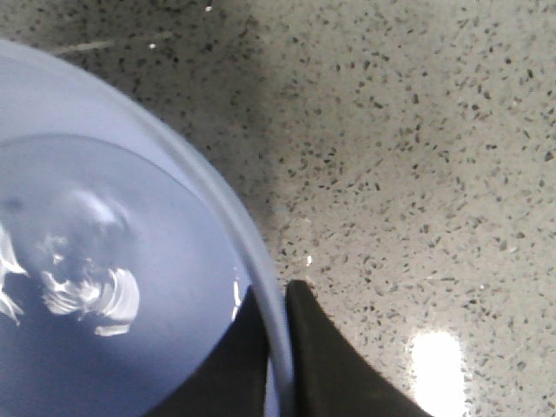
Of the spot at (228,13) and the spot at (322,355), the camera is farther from the spot at (228,13).
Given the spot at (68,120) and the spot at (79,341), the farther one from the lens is the spot at (79,341).
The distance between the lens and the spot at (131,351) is 15.0 cm.
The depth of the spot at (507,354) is 15.8 cm.
